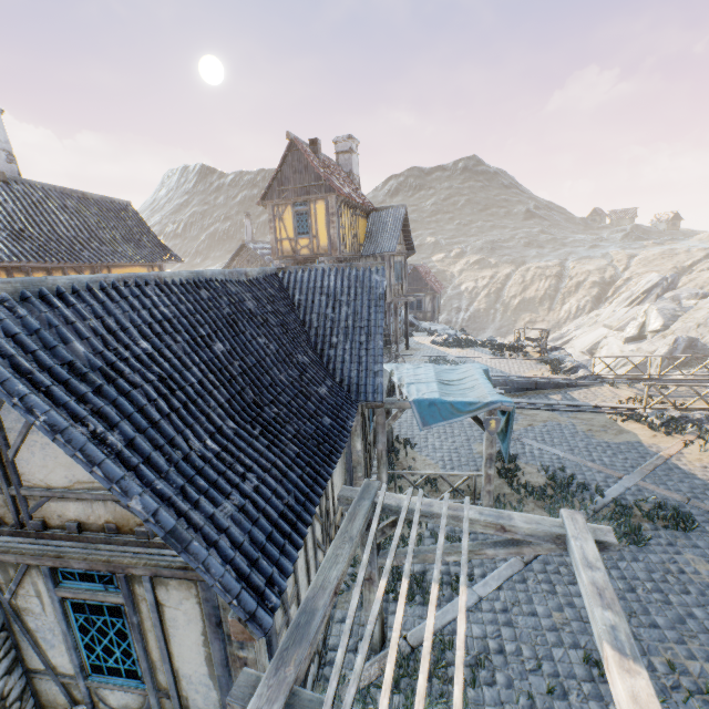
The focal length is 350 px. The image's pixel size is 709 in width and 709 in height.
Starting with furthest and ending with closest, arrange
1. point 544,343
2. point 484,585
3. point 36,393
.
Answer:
point 544,343, point 484,585, point 36,393

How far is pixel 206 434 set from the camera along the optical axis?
4133mm

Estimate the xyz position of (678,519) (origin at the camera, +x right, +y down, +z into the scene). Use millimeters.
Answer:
(7684, 3901, 8406)

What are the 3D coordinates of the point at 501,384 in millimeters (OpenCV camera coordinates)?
(7919, 1644, 19125)

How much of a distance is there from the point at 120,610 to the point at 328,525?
3.76m

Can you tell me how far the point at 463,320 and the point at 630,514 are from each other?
5681cm

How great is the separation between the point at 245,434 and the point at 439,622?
5.22 metres

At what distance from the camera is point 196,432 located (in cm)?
399

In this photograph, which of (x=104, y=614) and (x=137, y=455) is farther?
(x=104, y=614)

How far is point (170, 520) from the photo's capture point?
3023 mm

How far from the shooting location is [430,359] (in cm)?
2312

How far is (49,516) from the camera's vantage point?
422 centimetres

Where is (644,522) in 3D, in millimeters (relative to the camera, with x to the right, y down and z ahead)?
(7061, 4091, 8641)

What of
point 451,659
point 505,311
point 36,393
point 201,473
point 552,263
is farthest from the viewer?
point 552,263

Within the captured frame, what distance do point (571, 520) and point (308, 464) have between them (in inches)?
139

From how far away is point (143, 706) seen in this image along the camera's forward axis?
4520mm

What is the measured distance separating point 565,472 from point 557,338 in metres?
47.8

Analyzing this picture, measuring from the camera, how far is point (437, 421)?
8852 millimetres

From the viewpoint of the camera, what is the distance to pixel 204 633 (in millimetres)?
4016

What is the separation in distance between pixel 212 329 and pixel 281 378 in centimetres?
149

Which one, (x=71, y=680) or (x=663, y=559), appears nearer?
(x=71, y=680)

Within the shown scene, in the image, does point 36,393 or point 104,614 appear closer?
point 36,393

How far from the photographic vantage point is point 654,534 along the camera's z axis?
790 cm
